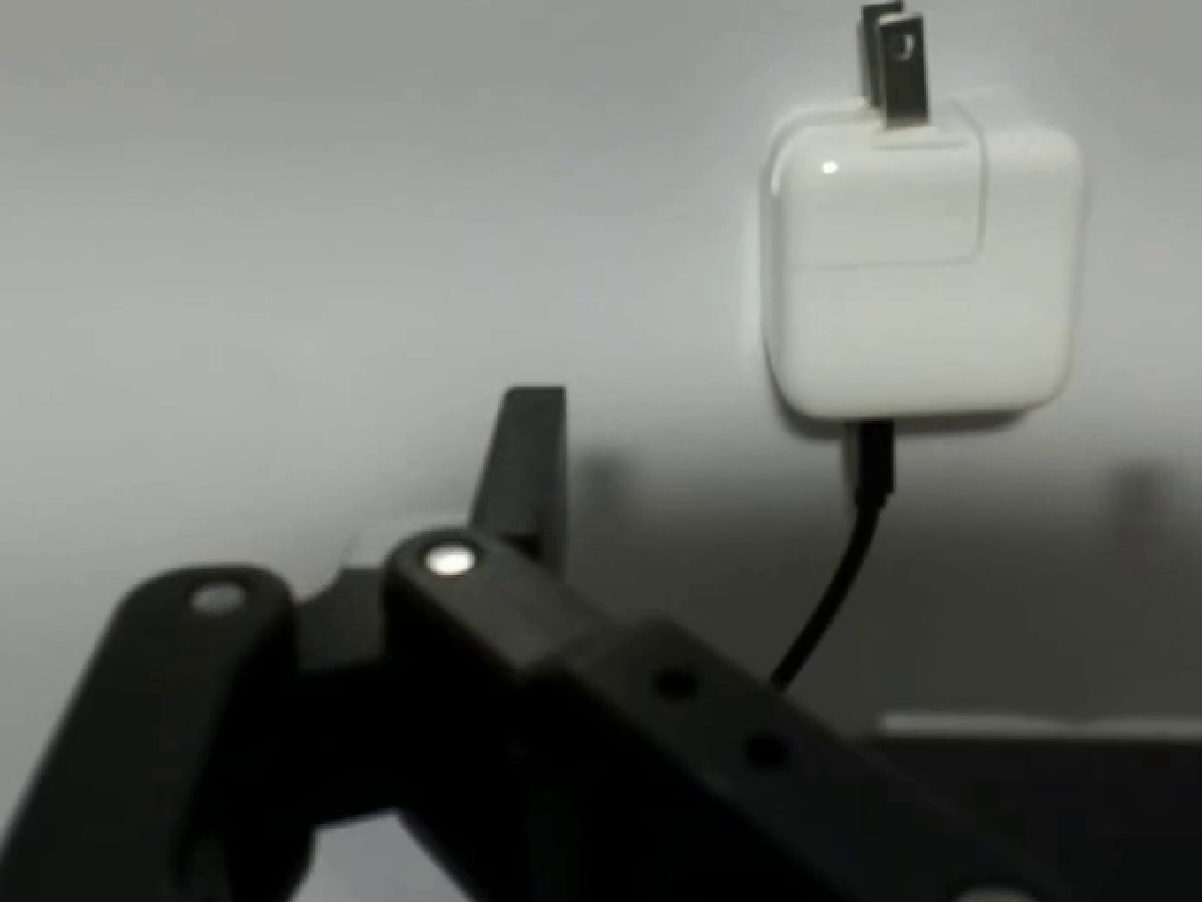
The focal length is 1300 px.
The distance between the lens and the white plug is 7.9 inches.
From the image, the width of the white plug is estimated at 2.0 inches.
